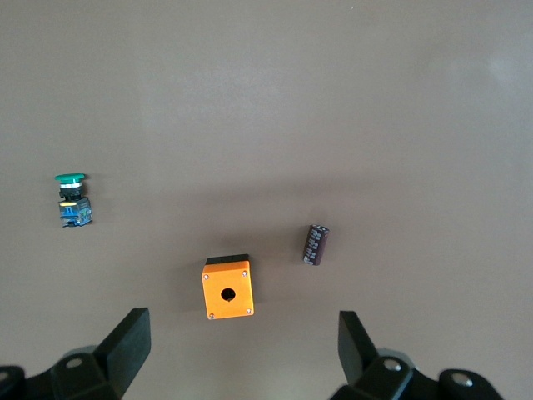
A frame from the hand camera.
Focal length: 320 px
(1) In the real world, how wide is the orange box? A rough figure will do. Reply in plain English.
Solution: The width across the orange box works out to 72 millimetres.
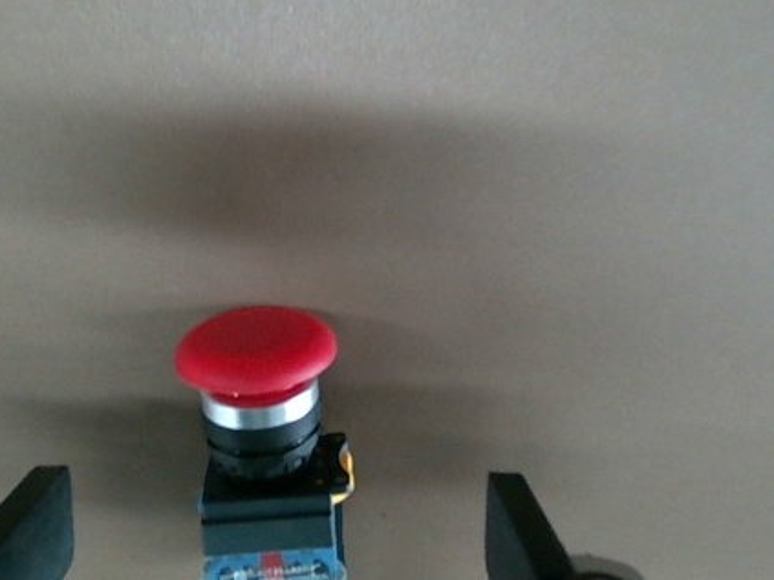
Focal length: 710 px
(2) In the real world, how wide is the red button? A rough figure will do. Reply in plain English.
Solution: The width across the red button works out to 37 millimetres.
